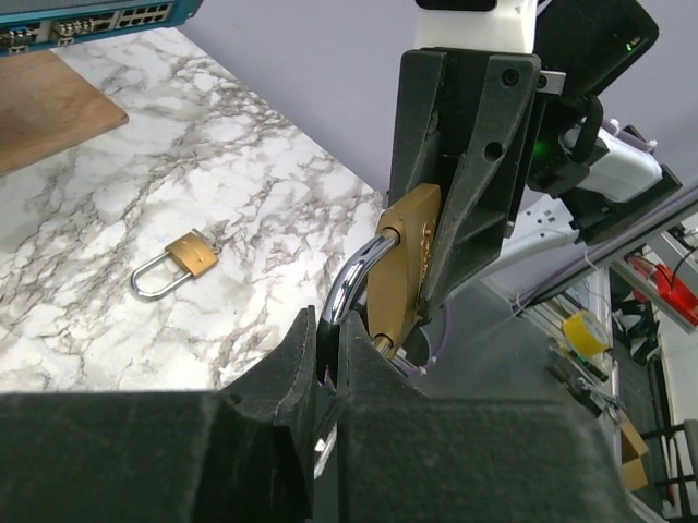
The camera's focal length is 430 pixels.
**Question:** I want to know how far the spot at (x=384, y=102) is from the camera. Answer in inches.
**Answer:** 30.7 in.

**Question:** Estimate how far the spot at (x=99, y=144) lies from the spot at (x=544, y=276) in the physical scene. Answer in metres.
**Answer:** 0.802 m.

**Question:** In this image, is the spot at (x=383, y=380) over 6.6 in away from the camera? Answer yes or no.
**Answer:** No.

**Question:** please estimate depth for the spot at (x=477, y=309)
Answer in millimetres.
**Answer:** 829 mm.

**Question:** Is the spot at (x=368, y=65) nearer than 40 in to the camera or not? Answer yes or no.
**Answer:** Yes.

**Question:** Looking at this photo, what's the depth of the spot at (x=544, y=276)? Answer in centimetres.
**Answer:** 83.8 cm.

